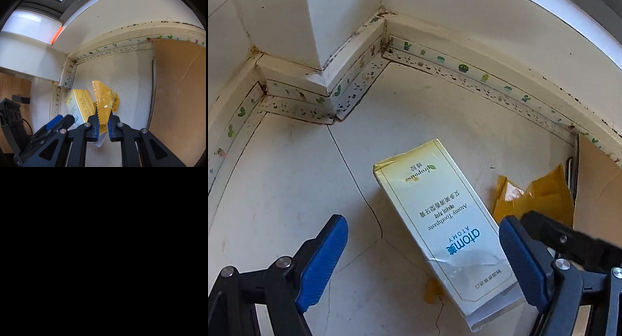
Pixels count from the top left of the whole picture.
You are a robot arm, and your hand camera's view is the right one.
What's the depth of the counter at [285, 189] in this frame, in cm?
Approximately 16.1 centimetres.

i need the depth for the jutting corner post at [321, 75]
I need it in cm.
Approximately 15.4 centimetres.

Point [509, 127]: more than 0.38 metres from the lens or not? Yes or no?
No.

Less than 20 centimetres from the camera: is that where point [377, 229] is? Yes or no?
Yes.

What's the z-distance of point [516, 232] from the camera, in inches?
Approximately 3.7 inches.

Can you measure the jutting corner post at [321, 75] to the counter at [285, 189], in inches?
Approximately 3.8 inches.

